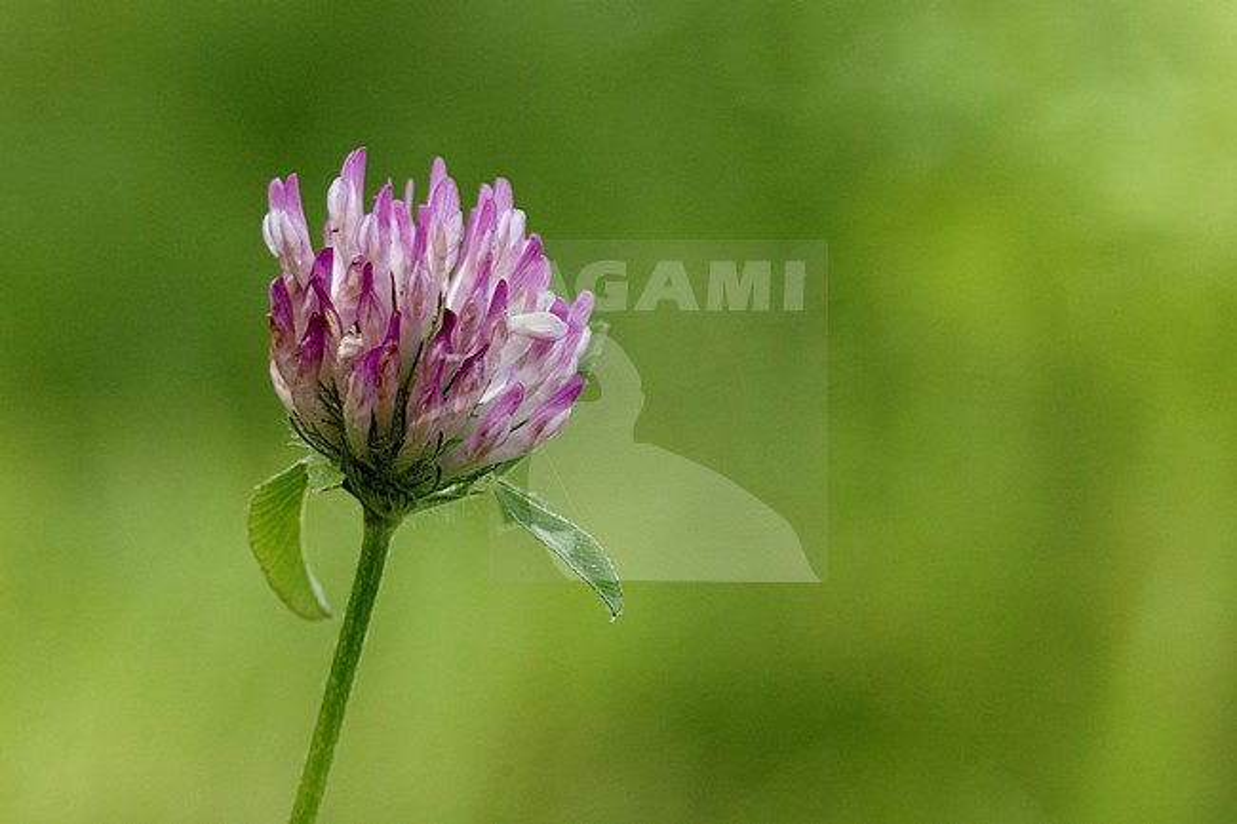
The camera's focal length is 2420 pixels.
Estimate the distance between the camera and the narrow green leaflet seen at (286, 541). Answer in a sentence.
Seen from the camera, the narrow green leaflet seen at (286, 541) lies at a depth of 19.0 centimetres.
